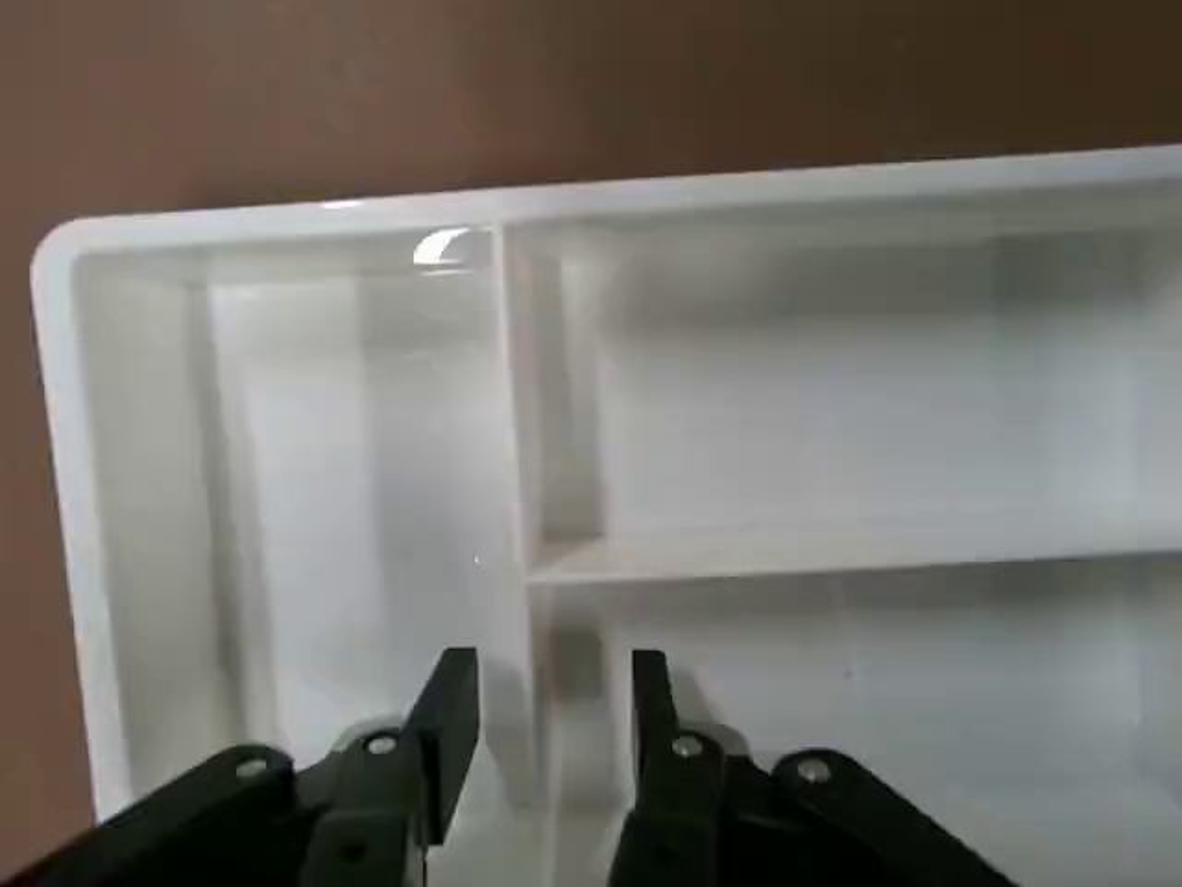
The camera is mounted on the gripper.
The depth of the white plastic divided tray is 16.3 cm.
